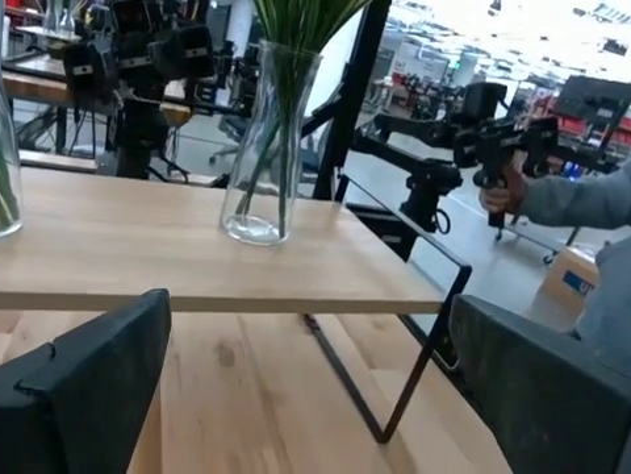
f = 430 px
| deeper of pixel [308, 406] and pixel [164, 431] | pixel [308, 406] |
| pixel [235, 423] z-depth | 35 centimeters |
| pixel [372, 33] camera depth | 72 centimeters |
| more remote of pixel [335, 427] and pixel [565, 46] | pixel [565, 46] |
| est. distance pixel [443, 28] to pixel [235, 423] | 379 centimeters |
| distance from camera to pixel [443, 28] | 350 centimeters |
